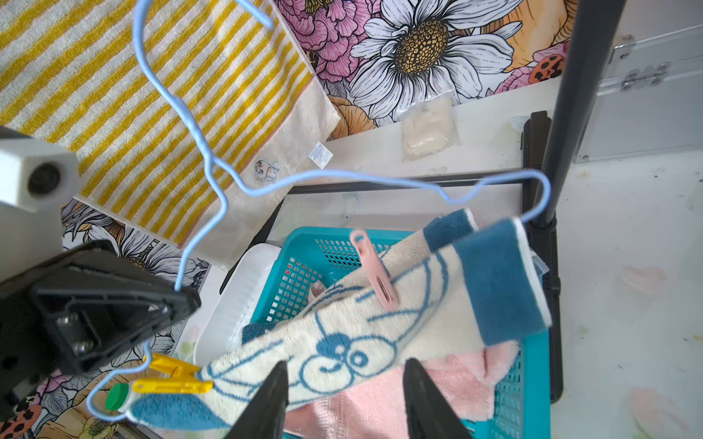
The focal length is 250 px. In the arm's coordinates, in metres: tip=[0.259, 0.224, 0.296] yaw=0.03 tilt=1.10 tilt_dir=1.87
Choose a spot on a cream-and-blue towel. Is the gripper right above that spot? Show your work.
Cream-and-blue towel: at (462, 273)
Spot straight below the gripper: (451, 390)
Error right in the image ≈ 0.047 m
Error up in the image ≈ 0.068 m
Image right, in the arm's axes = (cos(yaw), sin(yaw)) = (cos(0.03), sin(0.03)) = (1.000, 0.030)
Image up, in the arm's axes = (-sin(yaw), cos(yaw)) = (-0.030, 1.000)
Move = error right × image right + error up × image up = 0.047 × (1.000, 0.030) + 0.068 × (-0.030, 1.000) = (0.045, 0.069) m
Target = tip + move = (0.259, 0.224) + (0.045, 0.069) = (0.304, 0.293) m
Length of the move = √(0.045² + 0.069²) = 0.082 m
Lined up (within 0.02 m)? 0.082 ≥ 0.02, so no
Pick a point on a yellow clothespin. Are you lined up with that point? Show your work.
Yellow clothespin: at (181, 383)
Spot straight below the gripper: (451, 390)
Error right in the image ≈ -0.174 m
Error up in the image ≈ -0.001 m
Image right, in the arm's axes = (cos(yaw), sin(yaw)) = (cos(0.03), sin(0.03)) = (1.000, 0.030)
Image up, in the arm's axes = (-sin(yaw), cos(yaw)) = (-0.030, 1.000)
Move = error right × image right + error up × image up = -0.174 × (1.000, 0.030) + (-0.001) × (-0.030, 1.000) = (-0.174, -0.006) m
Target = tip + move = (0.259, 0.224) + (-0.174, -0.006) = (0.085, 0.218) m
Length of the move = √((-0.174)² + (-0.006)²) = 0.174 m
Lined up (within 0.02 m)? 0.174 ≥ 0.02, so no
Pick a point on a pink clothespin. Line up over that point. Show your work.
Pink clothespin: at (372, 266)
Spot straight below the gripper: (451, 390)
Error right in the image ≈ -0.013 m
Error up in the image ≈ 0.071 m
Image right, in the arm's axes = (cos(yaw), sin(yaw)) = (cos(0.03), sin(0.03)) = (1.000, 0.030)
Image up, in the arm's axes = (-sin(yaw), cos(yaw)) = (-0.030, 1.000)
Move = error right × image right + error up × image up = -0.013 × (1.000, 0.030) + 0.071 × (-0.030, 1.000) = (-0.015, 0.071) m
Target = tip + move = (0.259, 0.224) + (-0.015, 0.071) = (0.244, 0.295) m
Length of the move = √((-0.015)² + 0.071²) = 0.073 m
Lined up before the move (within 0.02 m)? 0.073 ≥ 0.02, so no
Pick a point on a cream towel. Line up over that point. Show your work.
Cream towel: at (79, 98)
Spot straight below the gripper: (451, 390)
Error right in the image ≈ -0.269 m
Error up in the image ≈ 0.235 m
Image right, in the arm's axes = (cos(yaw), sin(yaw)) = (cos(0.03), sin(0.03)) = (1.000, 0.030)
Image up, in the arm's axes = (-sin(yaw), cos(yaw)) = (-0.030, 1.000)
Move = error right × image right + error up × image up = -0.269 × (1.000, 0.030) + 0.235 × (-0.030, 1.000) = (-0.276, 0.227) m
Target = tip + move = (0.259, 0.224) + (-0.276, 0.227) = (-0.017, 0.451) m
Length of the move = √((-0.276)² + 0.227²) = 0.357 m
Lined up before the move (within 0.02 m)? 0.357 ≥ 0.02, so no
